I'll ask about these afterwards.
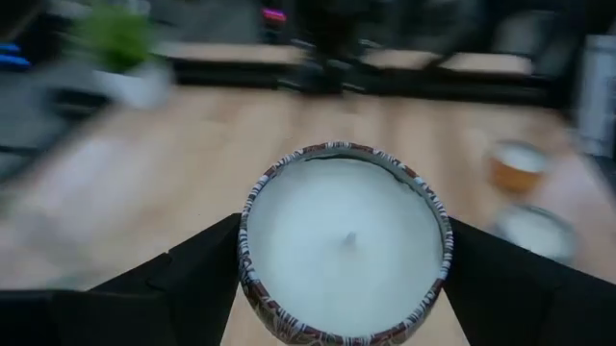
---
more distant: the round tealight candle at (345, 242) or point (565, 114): Point (565, 114).
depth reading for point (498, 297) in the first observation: 7.2 centimetres.
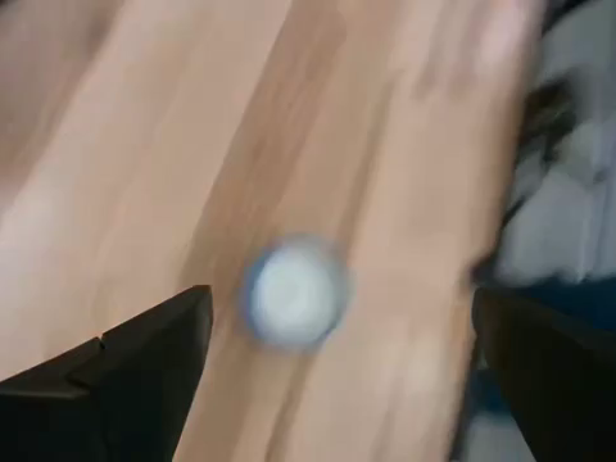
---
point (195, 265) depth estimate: 26.2 centimetres.
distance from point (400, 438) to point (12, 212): 30.2 centimetres.
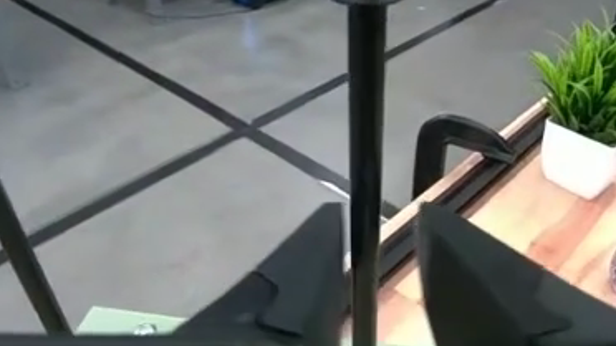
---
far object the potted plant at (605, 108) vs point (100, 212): Point (100, 212).
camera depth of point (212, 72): 261.9 centimetres.
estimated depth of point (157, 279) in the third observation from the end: 6.2 centimetres.
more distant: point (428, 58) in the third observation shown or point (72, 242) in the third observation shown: Point (428, 58) in the third observation shown.
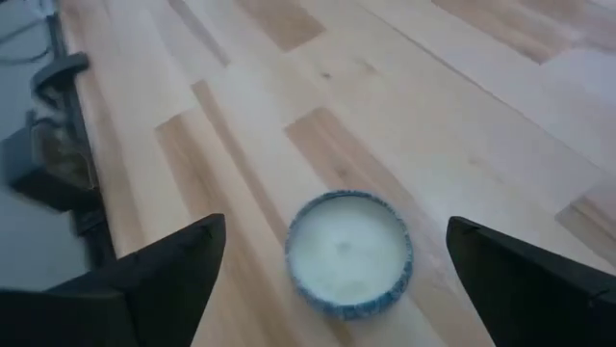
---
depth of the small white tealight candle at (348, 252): 15.8 centimetres.
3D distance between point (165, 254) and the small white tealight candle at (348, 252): 10.3 centimetres.
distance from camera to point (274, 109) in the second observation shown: 30.7 centimetres.
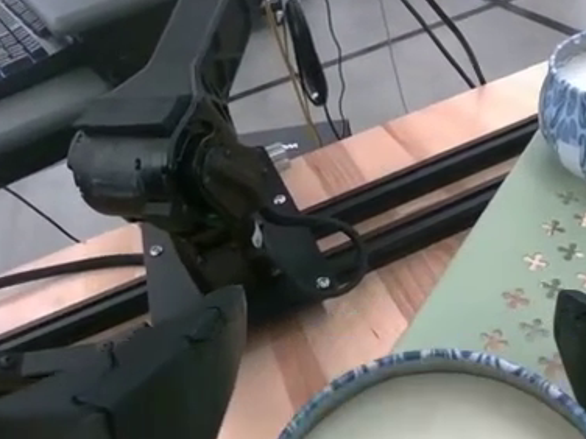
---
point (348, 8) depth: 321.0 centimetres.
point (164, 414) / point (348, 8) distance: 344.5 centimetres.
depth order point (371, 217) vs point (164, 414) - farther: Point (371, 217).
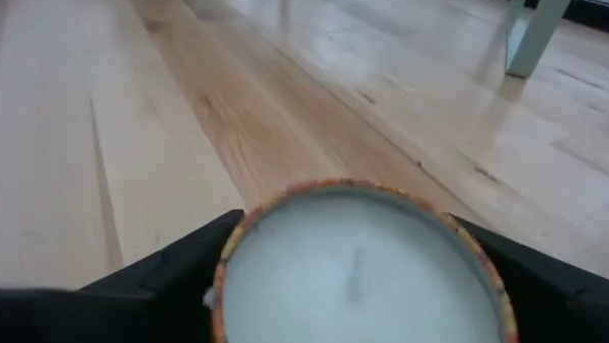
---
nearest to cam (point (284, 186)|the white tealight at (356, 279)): The white tealight at (356, 279).
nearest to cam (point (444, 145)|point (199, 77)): Point (444, 145).
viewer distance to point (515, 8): 35.0 centimetres.
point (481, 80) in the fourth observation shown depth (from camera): 22.4 centimetres.
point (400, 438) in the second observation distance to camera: 31.8 centimetres.
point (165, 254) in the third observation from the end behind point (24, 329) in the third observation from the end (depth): 3.3 centimetres.
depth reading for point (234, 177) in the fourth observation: 22.2 centimetres.
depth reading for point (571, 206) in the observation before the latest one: 15.5 centimetres.
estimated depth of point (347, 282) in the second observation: 31.5 centimetres.
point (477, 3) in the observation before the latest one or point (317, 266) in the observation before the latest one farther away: Point (477, 3) in the observation before the latest one.
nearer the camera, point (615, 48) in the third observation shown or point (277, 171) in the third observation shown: Point (615, 48) in the third observation shown.
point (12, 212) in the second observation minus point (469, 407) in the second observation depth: -13.6 centimetres.
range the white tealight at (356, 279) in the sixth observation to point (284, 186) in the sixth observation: 6.5 centimetres.
